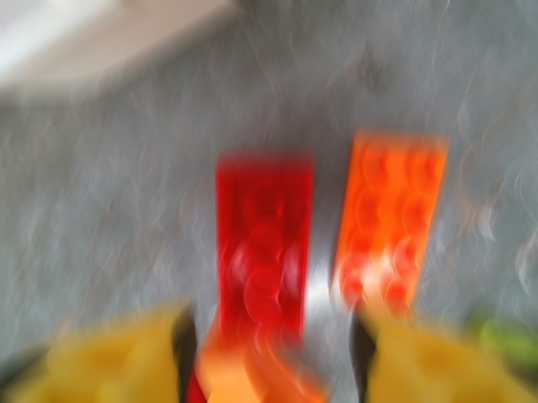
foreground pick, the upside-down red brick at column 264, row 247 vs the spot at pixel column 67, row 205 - The upside-down red brick at column 264, row 247
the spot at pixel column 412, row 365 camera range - 61 millimeters
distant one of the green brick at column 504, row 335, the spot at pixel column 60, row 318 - The spot at pixel column 60, row 318
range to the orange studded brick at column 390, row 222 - 117 millimeters
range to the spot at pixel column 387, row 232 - 118 millimeters
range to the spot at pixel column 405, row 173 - 112 millimeters
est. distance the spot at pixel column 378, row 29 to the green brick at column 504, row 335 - 125 millimeters
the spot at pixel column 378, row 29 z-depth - 111 millimeters
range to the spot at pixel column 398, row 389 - 62 millimeters
